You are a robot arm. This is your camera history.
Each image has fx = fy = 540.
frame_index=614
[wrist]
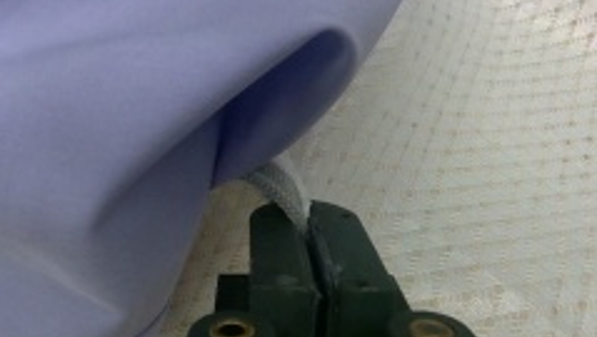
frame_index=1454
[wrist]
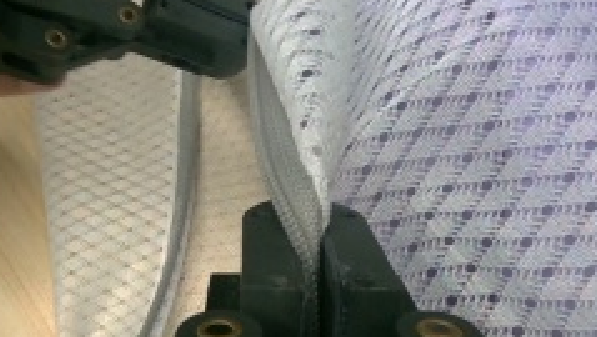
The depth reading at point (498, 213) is 18.9 cm.
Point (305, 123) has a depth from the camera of 10.4 cm.
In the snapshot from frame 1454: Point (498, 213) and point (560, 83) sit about 5.5 cm from each other.
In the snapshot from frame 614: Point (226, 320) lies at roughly 7.1 cm from the camera.
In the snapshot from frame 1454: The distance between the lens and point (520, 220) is 18.8 cm.
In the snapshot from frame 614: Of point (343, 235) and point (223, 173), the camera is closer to point (343, 235).
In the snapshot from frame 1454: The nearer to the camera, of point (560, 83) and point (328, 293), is point (328, 293).
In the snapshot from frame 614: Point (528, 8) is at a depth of 22.3 cm.
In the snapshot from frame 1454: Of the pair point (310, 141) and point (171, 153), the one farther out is point (171, 153).
